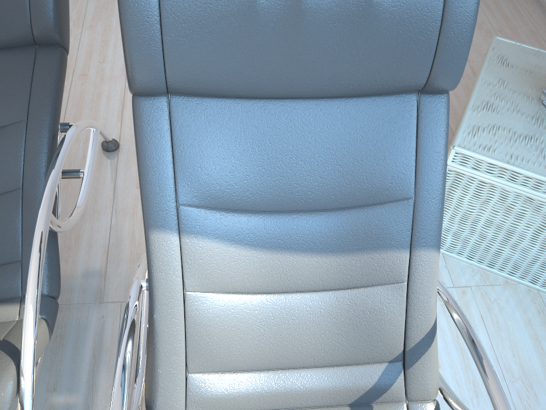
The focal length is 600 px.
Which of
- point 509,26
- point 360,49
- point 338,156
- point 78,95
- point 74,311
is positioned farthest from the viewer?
point 509,26

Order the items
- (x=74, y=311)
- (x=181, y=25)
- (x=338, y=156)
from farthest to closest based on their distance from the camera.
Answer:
(x=74, y=311) → (x=338, y=156) → (x=181, y=25)

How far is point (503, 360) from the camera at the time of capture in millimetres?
2022

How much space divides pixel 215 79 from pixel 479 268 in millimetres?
1440

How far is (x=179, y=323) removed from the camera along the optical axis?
4.45 feet

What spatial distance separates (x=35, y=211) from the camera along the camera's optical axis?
1672mm

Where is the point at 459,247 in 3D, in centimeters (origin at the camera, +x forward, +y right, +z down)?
(224, 69, 16)

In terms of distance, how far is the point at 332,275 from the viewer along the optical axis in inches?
55.9

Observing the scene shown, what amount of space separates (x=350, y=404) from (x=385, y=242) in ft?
1.36

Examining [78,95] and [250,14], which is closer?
[250,14]

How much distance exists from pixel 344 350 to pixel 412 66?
680 mm

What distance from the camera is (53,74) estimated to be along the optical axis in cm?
175

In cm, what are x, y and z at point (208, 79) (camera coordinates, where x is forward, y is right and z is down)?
(125, -13, -26)

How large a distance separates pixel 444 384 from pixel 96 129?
1.45 m

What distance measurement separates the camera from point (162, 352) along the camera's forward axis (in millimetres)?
1365

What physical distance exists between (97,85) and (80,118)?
235 millimetres

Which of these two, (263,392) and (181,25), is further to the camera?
(263,392)

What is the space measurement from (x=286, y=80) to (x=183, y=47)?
0.23 meters

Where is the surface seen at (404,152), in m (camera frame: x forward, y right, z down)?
(1.36, 0.30, -0.12)

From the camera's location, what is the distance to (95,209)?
2.32 metres

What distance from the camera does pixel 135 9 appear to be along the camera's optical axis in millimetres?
1136

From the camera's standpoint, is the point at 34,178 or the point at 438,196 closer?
the point at 438,196

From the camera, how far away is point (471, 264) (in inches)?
89.4
